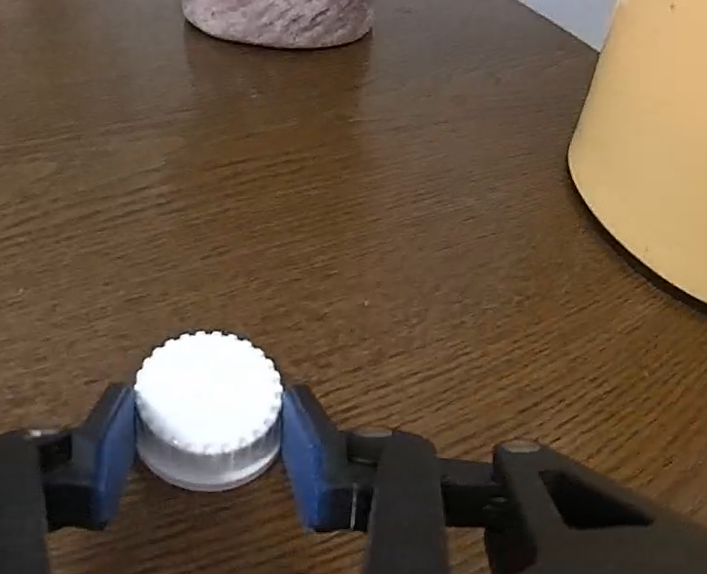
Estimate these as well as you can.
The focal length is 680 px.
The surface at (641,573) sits 6.3 centimetres from the camera.
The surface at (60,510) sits 8.8 centimetres from the camera.
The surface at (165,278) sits 21.1 centimetres from the camera.
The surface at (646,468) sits 18.4 centimetres from the camera.
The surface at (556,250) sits 24.9 centimetres from the camera.
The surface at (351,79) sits 32.1 centimetres from the camera.
